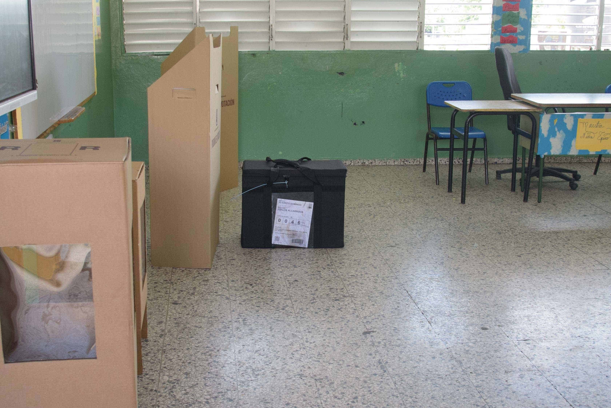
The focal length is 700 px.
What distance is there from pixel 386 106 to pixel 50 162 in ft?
17.0

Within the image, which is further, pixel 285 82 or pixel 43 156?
pixel 285 82

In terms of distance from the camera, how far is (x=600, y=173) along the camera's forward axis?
21.9 feet

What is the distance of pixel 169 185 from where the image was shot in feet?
12.3

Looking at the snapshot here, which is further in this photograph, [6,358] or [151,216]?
[151,216]

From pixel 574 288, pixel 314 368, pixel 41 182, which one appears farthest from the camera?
pixel 574 288

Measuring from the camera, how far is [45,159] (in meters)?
1.75

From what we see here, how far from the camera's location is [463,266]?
4034 millimetres

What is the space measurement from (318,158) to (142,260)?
4182 millimetres

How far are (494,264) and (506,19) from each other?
334cm

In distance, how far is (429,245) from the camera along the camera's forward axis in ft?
14.5

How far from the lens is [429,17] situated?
6535 mm

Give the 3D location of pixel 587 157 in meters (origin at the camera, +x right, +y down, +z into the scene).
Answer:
(2.86, -0.48, 7.21)

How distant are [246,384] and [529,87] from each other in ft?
16.7

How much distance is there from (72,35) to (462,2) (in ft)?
12.4

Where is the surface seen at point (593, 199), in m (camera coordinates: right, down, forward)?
(2.30, -0.04, 5.68)

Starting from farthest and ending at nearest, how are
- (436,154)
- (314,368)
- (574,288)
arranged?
(436,154) → (574,288) → (314,368)

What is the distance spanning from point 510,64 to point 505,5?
914mm

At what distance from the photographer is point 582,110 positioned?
6.03 m

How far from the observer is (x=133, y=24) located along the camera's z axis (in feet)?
20.6

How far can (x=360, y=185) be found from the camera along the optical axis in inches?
235

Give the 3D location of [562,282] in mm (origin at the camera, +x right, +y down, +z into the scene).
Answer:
(1388, 424, 3832)

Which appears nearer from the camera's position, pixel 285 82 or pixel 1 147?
pixel 1 147
